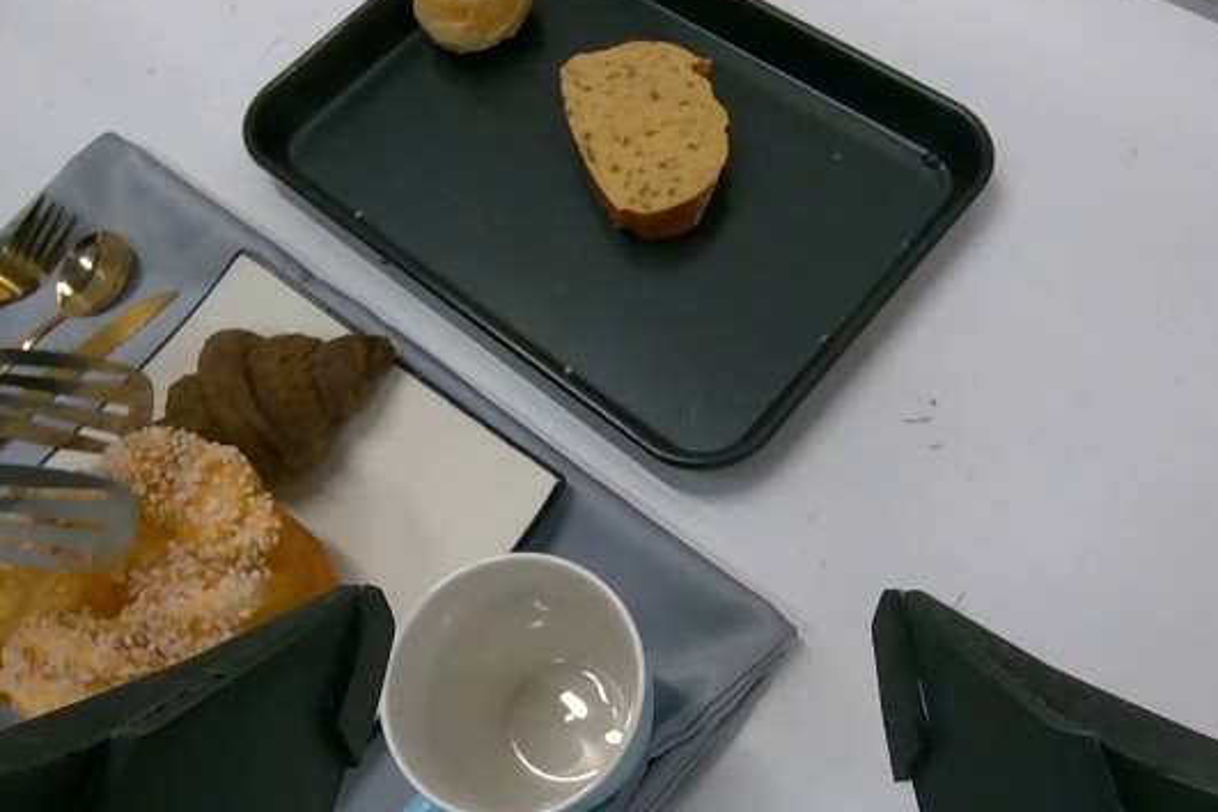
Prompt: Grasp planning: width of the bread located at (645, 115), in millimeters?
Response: 75mm or so.

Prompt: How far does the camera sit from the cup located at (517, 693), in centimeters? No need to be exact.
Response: The cup located at (517, 693) sits about 35cm away.

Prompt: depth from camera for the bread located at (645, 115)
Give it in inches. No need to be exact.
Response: About 18in.

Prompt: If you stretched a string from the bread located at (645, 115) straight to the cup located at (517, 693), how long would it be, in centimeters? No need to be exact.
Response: I get 29cm.

